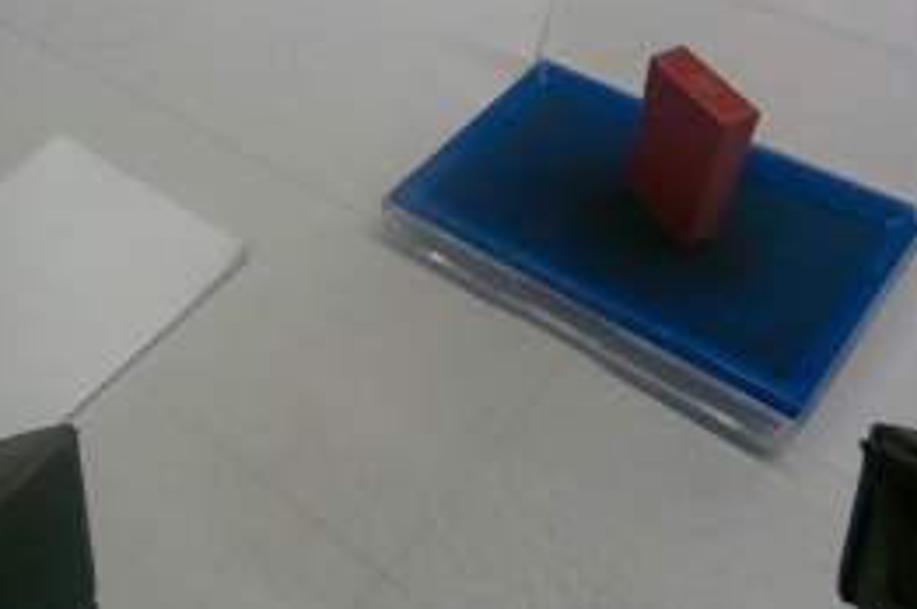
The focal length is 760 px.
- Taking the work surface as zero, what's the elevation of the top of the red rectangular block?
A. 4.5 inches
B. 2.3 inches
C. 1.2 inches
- B
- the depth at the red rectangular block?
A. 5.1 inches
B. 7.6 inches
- B
